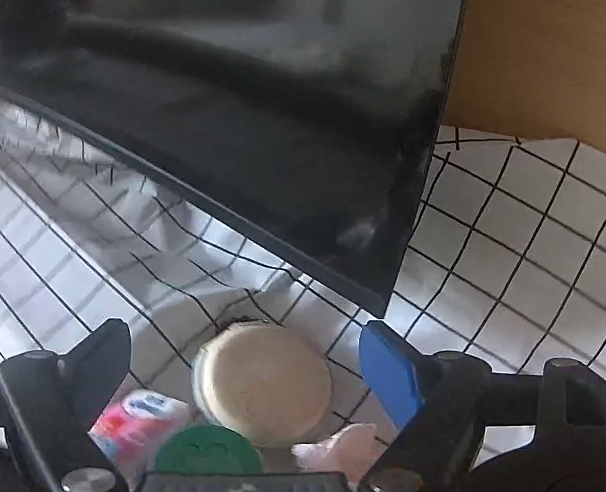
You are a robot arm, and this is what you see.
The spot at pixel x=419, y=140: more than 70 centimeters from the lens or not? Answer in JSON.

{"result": false}

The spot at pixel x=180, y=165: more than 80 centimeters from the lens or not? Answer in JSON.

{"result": false}

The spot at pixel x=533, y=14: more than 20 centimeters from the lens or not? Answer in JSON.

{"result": true}

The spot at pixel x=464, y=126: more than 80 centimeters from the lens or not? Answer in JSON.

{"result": false}

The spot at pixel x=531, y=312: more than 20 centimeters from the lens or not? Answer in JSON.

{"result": true}

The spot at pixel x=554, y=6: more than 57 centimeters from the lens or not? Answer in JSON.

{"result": false}

